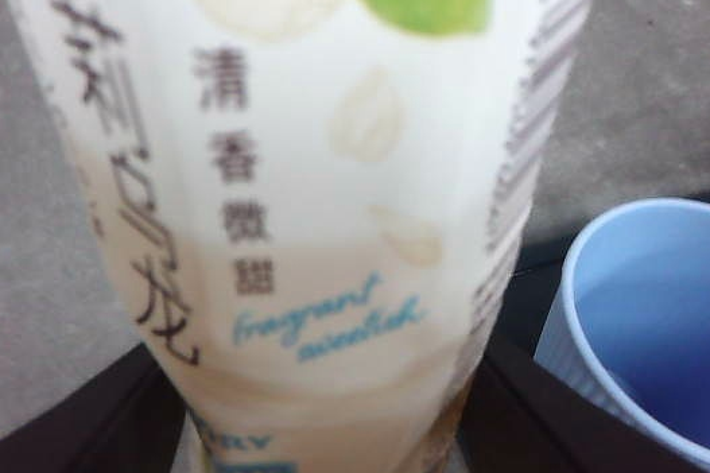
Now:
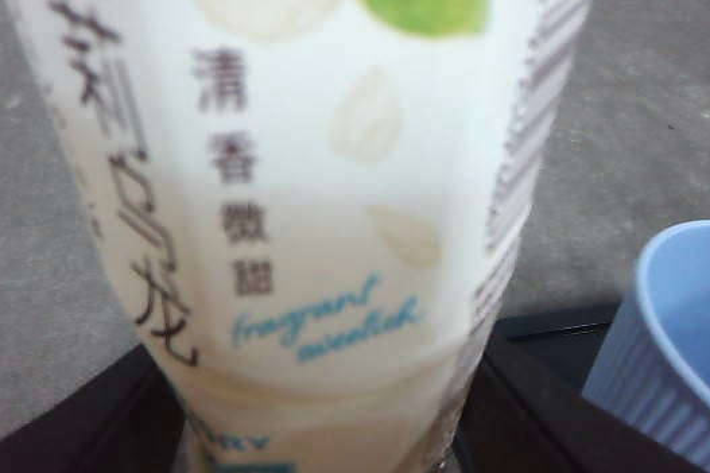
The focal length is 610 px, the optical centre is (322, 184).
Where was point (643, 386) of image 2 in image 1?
[570, 372]
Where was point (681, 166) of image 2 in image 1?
[658, 67]
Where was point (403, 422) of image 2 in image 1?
moved
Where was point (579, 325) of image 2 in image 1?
[549, 257]
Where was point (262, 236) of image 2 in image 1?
moved
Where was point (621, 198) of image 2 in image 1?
[595, 114]
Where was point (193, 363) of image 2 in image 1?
on the gripper
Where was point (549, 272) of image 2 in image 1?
hidden
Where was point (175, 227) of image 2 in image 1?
moved
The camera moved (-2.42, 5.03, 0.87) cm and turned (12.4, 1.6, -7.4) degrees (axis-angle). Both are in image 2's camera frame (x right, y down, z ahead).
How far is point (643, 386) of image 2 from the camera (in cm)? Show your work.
Match in image 1: (570, 372)
Lens distortion: small
With the camera's turn undone = (570, 372) rotated by (-12.4, -1.6, 7.4) degrees = (537, 560)
Disparity in y = 560 - 386 = 174 px
Pixels from centre = 560 - 184 = 376 px
Depth = (focal length * move down - pixels from centre * move ahead) / disparity = (610 * 5.03 - 376 * 0.87) / 174 = (3068.3 - 327.12) / 174 = 2741.18 / 174 = 15.8 cm
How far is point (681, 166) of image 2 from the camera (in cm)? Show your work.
Match in image 1: (658, 67)
Lens distortion: small
With the camera's turn undone = (658, 67) rotated by (-12.4, -1.6, 7.4) degrees = (636, 243)
Disparity in y = 243 - 166 = 77 px
Pixels from centre = 243 - 184 = 59 px
Depth = (focal length * move down - pixels from centre * move ahead) / disparity = (610 * 5.03 - 59 * 0.87) / 77 = (3068.3 - 51.33) / 77 = 3016.97 / 77 = 39.2 cm
